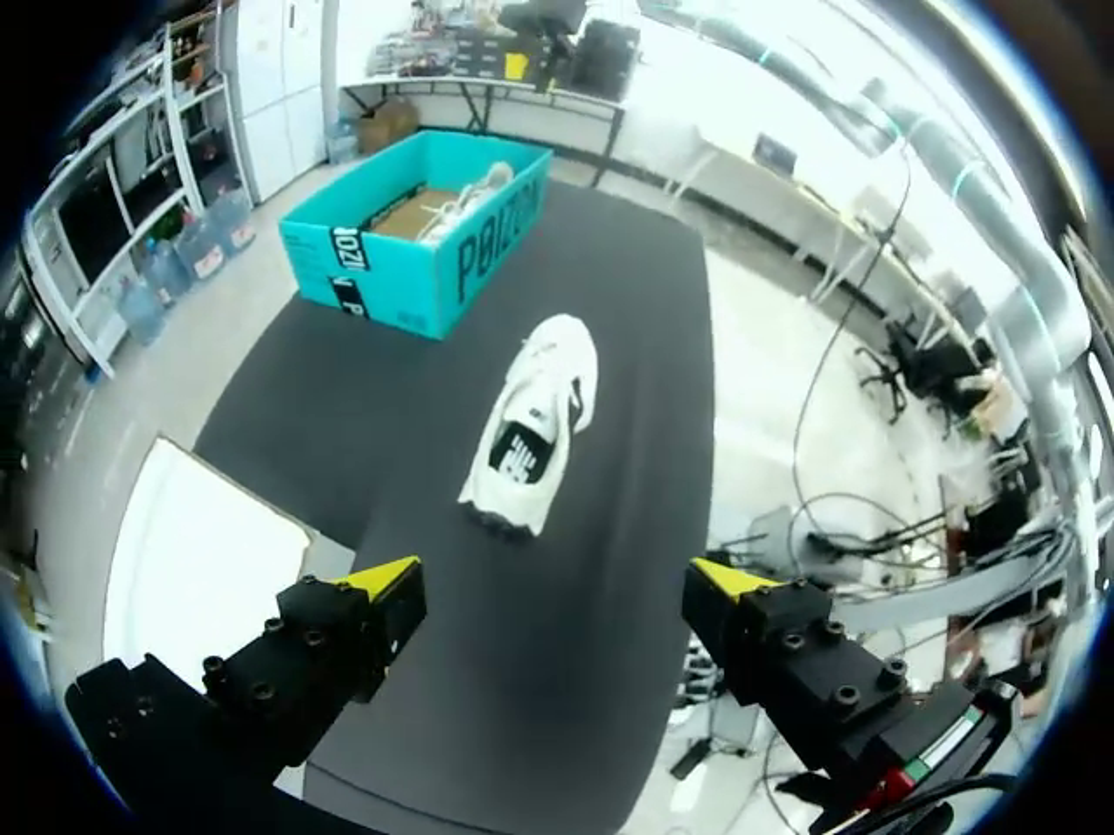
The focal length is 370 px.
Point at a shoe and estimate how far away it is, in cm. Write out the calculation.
Location: (547, 399)
Edges: (493, 406), (570, 438)
Size in the image = sqrt((570 - 493)^2 + (438 - 406)^2) = 83 px
Real size: about 8.2 cm
Depth = focal length * real size / size in the image = 370 * 8.2 / 83 = 36.6 cm
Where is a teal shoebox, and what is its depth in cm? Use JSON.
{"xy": [408, 286], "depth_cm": 39.7}
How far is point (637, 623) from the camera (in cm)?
35.6
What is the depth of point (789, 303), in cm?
221.2
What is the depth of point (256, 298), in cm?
132.9
